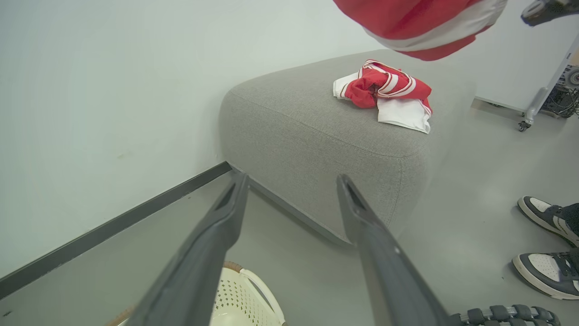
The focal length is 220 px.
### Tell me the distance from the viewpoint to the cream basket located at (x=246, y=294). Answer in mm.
~403 mm

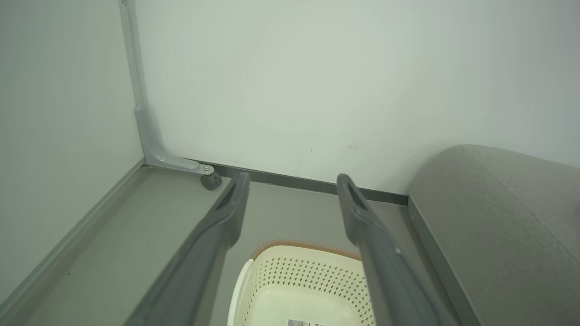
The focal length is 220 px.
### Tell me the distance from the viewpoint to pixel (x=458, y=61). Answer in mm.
~542 mm

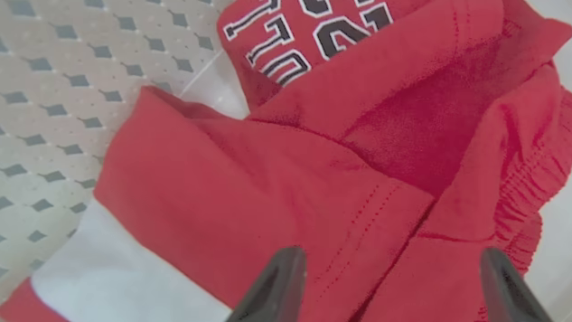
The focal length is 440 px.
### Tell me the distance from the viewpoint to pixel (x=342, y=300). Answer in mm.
~147 mm

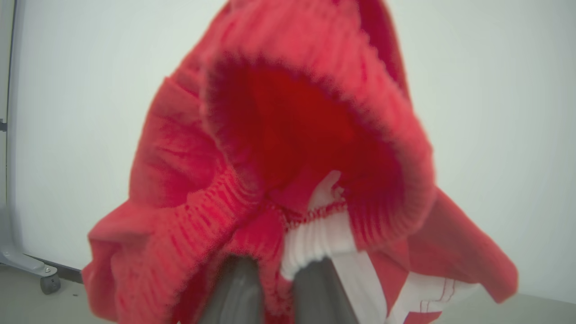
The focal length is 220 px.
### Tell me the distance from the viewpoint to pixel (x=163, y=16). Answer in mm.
~524 mm

